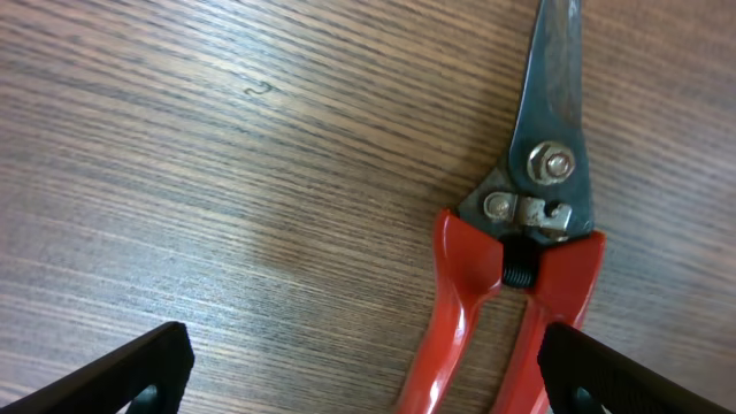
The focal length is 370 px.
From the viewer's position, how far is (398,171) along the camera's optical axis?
118 mm

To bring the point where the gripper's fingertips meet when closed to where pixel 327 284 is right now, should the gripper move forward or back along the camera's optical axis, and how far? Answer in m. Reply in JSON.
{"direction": "forward", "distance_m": 0.032}

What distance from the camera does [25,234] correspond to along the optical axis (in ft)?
0.405

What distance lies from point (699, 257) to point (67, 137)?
21.0 cm

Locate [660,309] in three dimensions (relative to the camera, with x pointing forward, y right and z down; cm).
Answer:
(12.8, 10.1, 3.5)

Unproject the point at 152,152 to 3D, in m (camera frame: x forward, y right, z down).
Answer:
(0.117, -0.068, -0.018)

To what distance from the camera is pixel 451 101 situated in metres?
0.113

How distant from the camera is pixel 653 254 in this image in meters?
0.124

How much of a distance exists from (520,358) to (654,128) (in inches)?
3.30

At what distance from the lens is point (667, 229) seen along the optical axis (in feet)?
0.399

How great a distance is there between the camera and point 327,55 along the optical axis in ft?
0.362

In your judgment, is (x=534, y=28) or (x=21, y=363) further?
(x=21, y=363)

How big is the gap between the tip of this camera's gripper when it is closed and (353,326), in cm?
3.6

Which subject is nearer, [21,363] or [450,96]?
[450,96]

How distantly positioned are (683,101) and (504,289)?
79 mm

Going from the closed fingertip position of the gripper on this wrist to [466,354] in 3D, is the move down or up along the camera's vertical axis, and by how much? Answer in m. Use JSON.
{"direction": "down", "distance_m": 0.019}

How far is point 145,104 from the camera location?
0.114m

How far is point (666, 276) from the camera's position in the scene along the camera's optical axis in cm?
12.5

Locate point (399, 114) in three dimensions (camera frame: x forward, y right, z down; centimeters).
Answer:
(11.4, 0.9, -2.9)

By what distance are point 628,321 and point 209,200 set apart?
0.488 ft

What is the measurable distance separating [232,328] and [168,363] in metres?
0.046

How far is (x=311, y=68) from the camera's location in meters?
0.111

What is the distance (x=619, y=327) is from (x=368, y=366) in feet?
0.294

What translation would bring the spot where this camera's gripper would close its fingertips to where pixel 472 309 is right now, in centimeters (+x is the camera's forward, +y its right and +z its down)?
(1.4, 3.1, -0.4)
